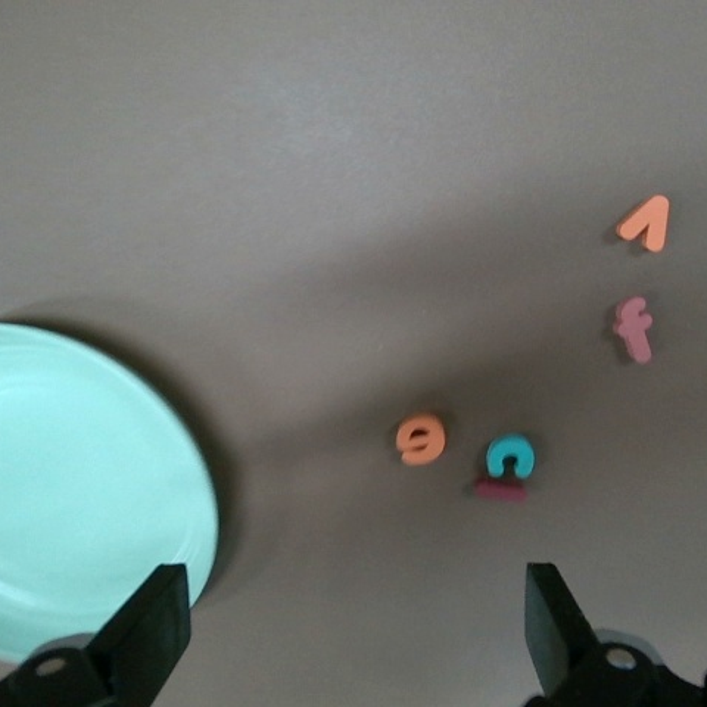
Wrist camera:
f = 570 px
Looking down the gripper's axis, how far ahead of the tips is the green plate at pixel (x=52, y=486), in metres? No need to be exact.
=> 0.14m.
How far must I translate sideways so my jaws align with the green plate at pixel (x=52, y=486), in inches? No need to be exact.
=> 7in to the left.
